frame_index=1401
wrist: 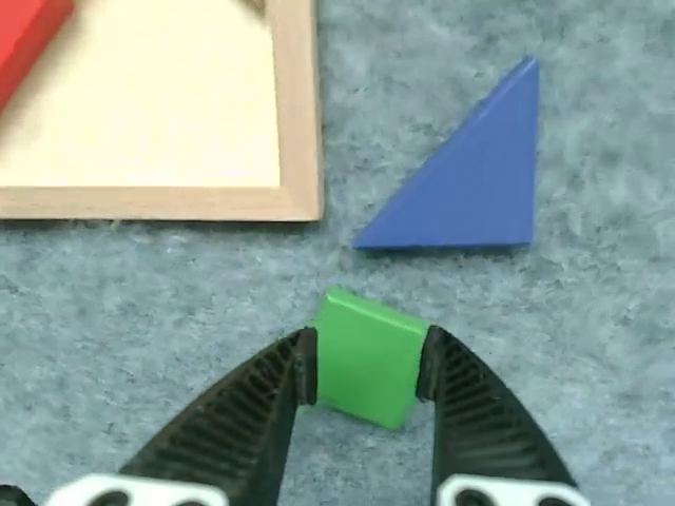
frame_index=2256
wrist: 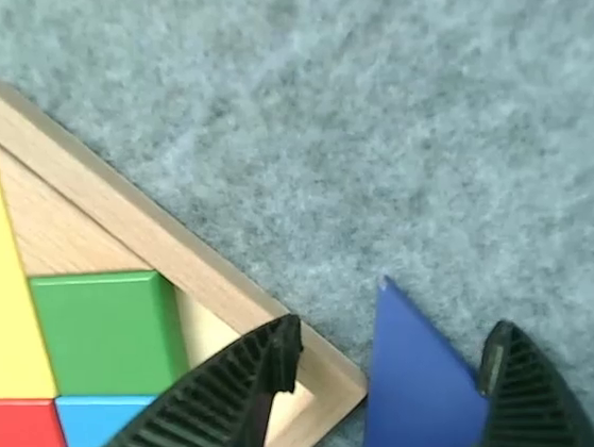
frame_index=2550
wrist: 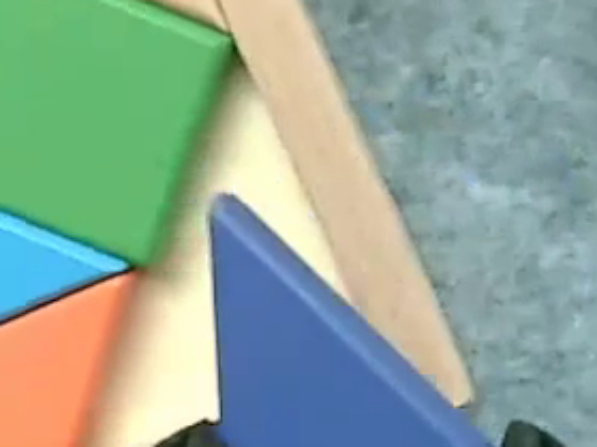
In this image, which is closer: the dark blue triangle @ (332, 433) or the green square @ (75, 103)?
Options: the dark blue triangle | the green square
the dark blue triangle
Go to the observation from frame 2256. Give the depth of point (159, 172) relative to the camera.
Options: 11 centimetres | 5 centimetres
11 centimetres
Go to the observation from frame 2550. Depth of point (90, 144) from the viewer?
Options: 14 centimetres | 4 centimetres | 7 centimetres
14 centimetres
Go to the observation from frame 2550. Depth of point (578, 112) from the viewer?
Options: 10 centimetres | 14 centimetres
14 centimetres
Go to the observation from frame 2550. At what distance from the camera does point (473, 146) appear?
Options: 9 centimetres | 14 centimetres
14 centimetres
